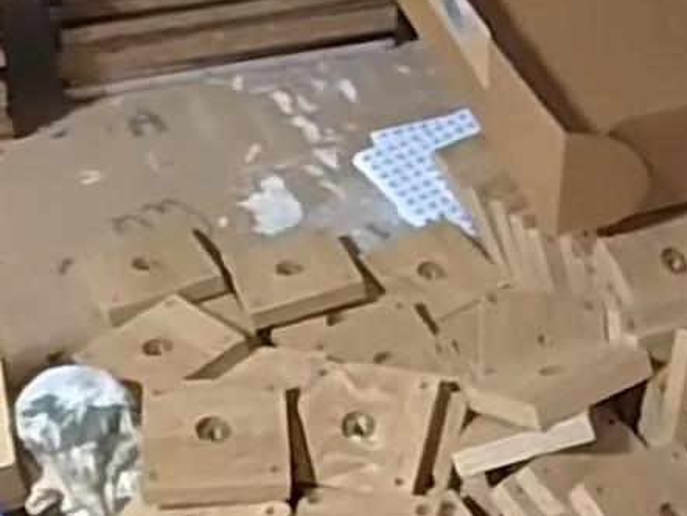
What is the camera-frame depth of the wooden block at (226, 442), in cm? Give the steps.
Edge pixels: (139, 444), (292, 444)
Actual size across the line of sight ≈ 8.8 cm
Size in pixels = 292 − 139 = 153 px
Focal length ≈ 1210 px
Depth = focal length × actual size ÷ size in pixels = 1210 × 8.8 ÷ 153 = 69.6 cm
